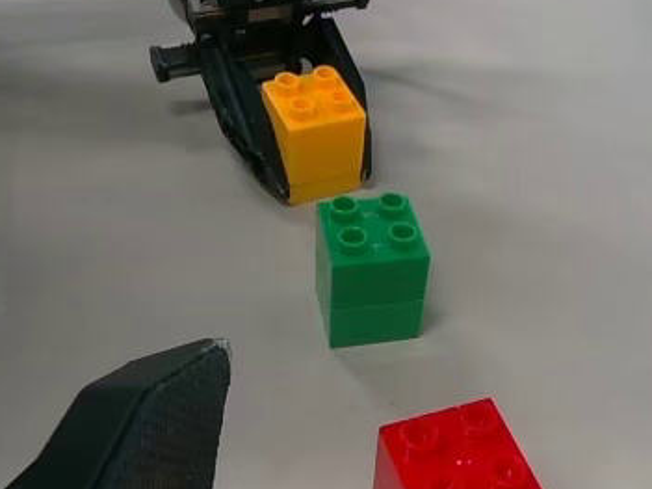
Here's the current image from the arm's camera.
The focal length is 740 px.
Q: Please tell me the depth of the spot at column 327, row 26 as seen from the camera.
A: About 31.2 cm
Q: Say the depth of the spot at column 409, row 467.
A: About 15.7 cm
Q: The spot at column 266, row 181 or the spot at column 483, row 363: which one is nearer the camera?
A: The spot at column 483, row 363
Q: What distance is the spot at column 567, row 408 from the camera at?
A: About 21.4 cm
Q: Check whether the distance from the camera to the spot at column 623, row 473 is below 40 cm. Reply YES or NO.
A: YES
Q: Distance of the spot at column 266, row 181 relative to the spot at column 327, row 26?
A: About 7.6 cm
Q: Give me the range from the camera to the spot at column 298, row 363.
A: About 22.7 cm
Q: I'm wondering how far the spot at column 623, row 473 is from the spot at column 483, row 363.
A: About 5.3 cm
